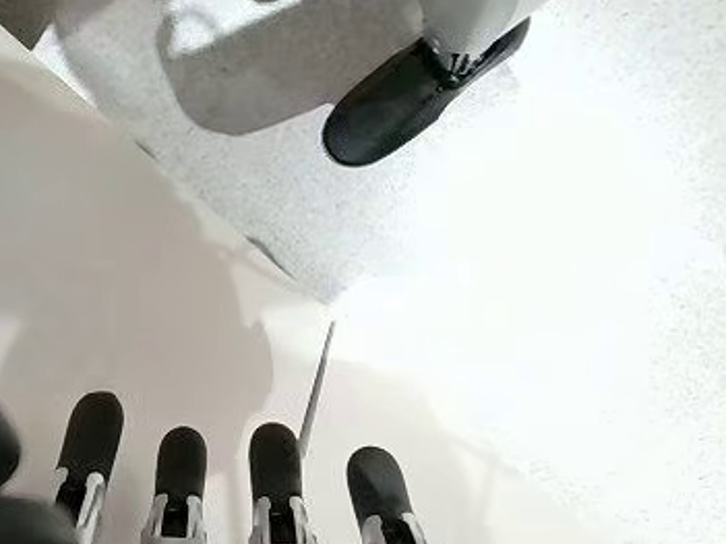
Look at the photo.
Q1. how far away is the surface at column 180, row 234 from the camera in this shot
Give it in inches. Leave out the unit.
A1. 16

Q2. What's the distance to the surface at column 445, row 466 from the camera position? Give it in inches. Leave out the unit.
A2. 17

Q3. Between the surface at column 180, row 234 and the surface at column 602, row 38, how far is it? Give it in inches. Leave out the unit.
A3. 16

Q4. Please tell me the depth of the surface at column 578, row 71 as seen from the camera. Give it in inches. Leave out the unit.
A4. 24

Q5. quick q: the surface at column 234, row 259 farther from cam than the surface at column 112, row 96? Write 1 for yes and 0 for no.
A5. 0

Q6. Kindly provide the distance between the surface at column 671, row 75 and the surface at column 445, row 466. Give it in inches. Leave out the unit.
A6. 15

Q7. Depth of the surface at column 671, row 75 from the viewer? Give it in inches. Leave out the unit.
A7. 25

